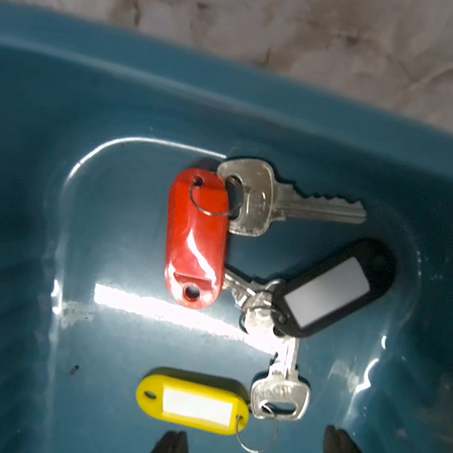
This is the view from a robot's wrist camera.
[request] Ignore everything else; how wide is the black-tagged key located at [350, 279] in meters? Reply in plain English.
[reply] The true width of the black-tagged key located at [350, 279] is 0.021 meters.
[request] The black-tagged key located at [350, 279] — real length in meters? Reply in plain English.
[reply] The span of the black-tagged key located at [350, 279] along its longest direction is 0.048 meters.
